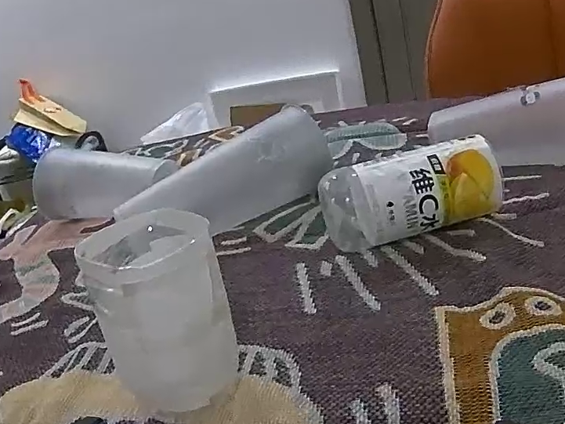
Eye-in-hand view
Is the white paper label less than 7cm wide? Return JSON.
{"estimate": true}
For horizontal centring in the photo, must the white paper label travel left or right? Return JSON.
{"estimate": "left"}
